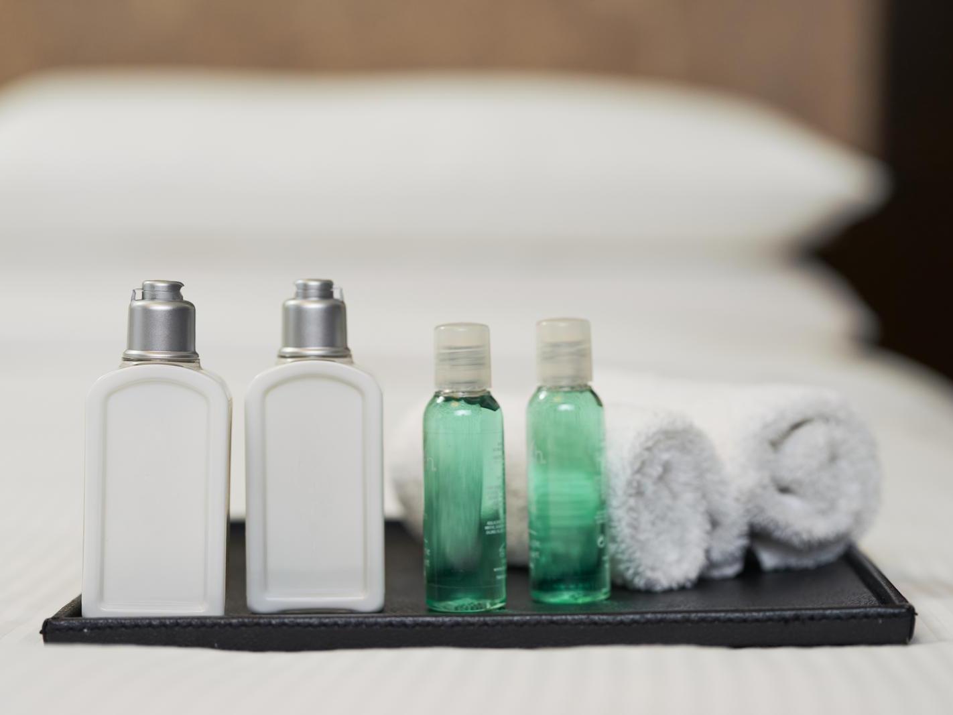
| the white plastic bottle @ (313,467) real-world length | 11.8 cm. |
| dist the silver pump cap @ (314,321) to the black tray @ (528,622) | 13.1 cm. |
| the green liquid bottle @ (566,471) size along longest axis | 10.6 cm. |
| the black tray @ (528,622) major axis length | 29.9 cm. |
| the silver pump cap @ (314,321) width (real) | 2.3 cm. |
